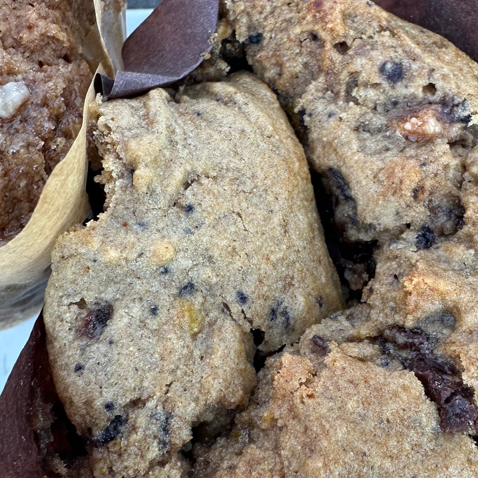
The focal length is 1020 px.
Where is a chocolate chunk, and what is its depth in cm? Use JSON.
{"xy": [448, 394], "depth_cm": 14.3}
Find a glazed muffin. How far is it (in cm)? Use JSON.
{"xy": [425, 305], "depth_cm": 14.4}
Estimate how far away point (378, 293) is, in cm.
14.8
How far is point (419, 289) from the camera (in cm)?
14.3
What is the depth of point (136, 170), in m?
0.143
